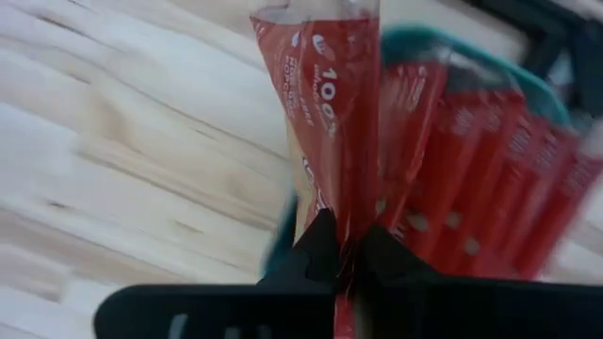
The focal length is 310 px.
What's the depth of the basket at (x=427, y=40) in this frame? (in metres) 0.182
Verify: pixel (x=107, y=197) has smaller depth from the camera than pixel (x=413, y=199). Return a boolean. false
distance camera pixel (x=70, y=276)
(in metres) 0.293
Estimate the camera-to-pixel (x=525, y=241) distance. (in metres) 0.177
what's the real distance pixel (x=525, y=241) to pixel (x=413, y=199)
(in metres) 0.070
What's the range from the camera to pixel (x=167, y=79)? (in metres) 0.254
